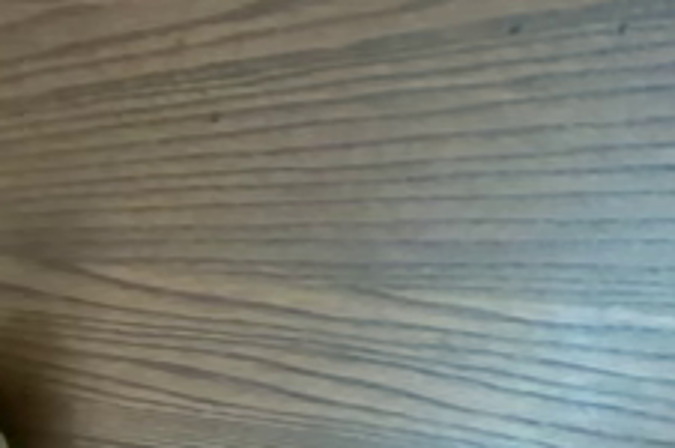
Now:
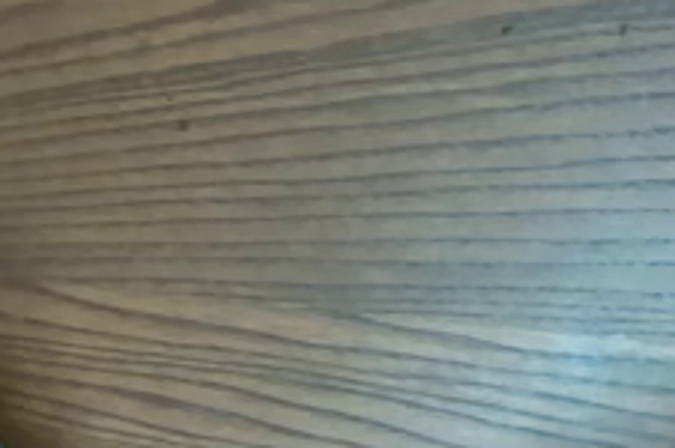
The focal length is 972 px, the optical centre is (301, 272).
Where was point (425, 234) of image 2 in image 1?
[439, 215]
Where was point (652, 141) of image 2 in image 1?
[648, 130]
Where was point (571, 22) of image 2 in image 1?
[574, 22]
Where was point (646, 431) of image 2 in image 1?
[643, 394]
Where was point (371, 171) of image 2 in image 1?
[389, 158]
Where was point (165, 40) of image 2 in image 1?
[198, 39]
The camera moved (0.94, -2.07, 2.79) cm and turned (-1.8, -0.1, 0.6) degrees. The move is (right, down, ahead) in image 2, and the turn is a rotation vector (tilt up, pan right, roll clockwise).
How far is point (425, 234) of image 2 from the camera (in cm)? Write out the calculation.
Match in image 1: (439, 215)
Lens distortion: small
Without the rotation = (439, 215) rotated by (1.8, 0.1, -0.6) degrees = (440, 183)
Parallax in y = 183 − 234 = -51 px
Pixels from centre = 183 − 272 = -89 px
Depth = (focal length × move down − pixels from centre × move ahead) / parallax = (972 × (-2.07) − (-89) × 2.79) / (-51) = (-2012.04 − (-248.31)) / (-51) = -1763.73 / (-51) = 34.6 cm
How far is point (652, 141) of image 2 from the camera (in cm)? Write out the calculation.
Match in image 1: (648, 130)
Lens distortion: small
Without the rotation = (648, 130) rotated by (1.8, 0.1, -0.6) degrees = (650, 95)
Parallax in y = 95 − 141 = -46 px
Pixels from centre = 95 − 272 = -177 px
Depth = (focal length × move down − pixels from centre × move ahead) / parallax = (972 × (-2.07) − (-177) × 2.79) / (-46) = (-2012.04 − (-493.83)) / (-46) = -1518.21 / (-46) = 33.0 cm
